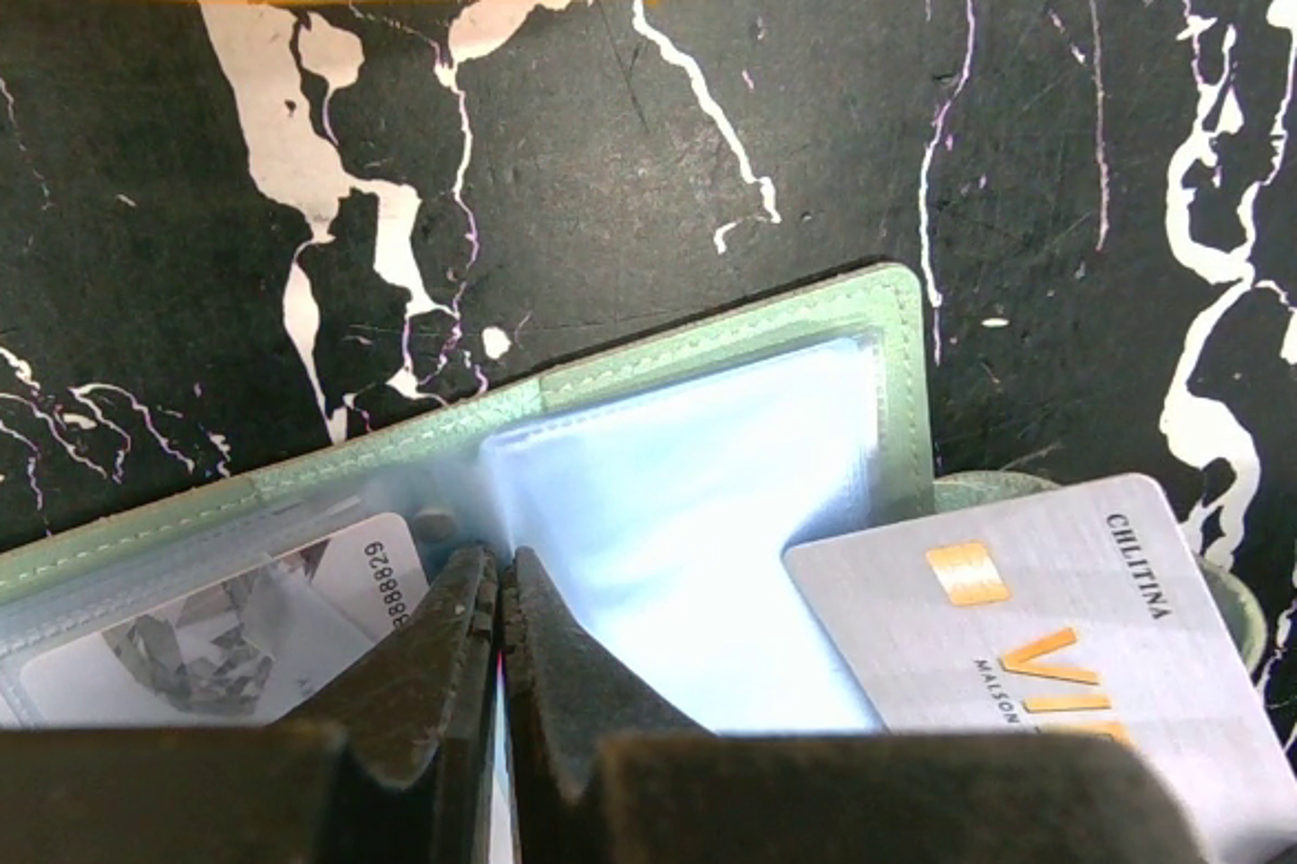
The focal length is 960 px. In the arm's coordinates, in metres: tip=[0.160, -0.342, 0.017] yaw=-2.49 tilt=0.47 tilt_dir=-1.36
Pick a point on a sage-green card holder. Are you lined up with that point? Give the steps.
Sage-green card holder: pixel (440, 469)
Going straight down, the gripper lands at: (492, 557)
Error right in the picture: about -0.008 m
Error up in the picture: about 0.017 m
Picture right, in the arm's axes = (cos(yaw), sin(yaw)) = (cos(-2.49), sin(-2.49)) = (-0.795, -0.606)
Picture up, in the arm's axes = (-sin(yaw), cos(yaw)) = (0.606, -0.795)
Move = error right * picture right + error up * picture up = -0.008 * (-0.795, -0.606) + 0.017 * (0.606, -0.795) = (0.017, -0.009) m
Goal = tip + move = (0.160, -0.342) + (0.017, -0.009) = (0.177, -0.351) m
Distance to move = sqrt(0.017^2 + (-0.009)^2) = 0.019 m
Lined up (within 0.02 m)? 0.019 < 0.02, so yes
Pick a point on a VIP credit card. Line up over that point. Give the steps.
VIP credit card: pixel (1019, 617)
Going straight down, the gripper lands at: (492, 557)
Error right in the picture: about 0.073 m
Error up in the picture: about 0.000 m
Picture right, in the arm's axes = (cos(yaw), sin(yaw)) = (cos(-2.49), sin(-2.49)) = (-0.795, -0.606)
Picture up, in the arm's axes = (-sin(yaw), cos(yaw)) = (0.606, -0.795)
Move = error right * picture right + error up * picture up = 0.073 * (-0.795, -0.606) + 0.000 * (0.606, -0.795) = (-0.058, -0.044) m
Goal = tip + move = (0.160, -0.342) + (-0.058, -0.044) = (0.102, -0.386) m
Distance to move = sqrt((-0.058)^2 + (-0.044)^2) = 0.073 m
Lined up before moving (within 0.02 m)? 0.073 >= 0.02, so no
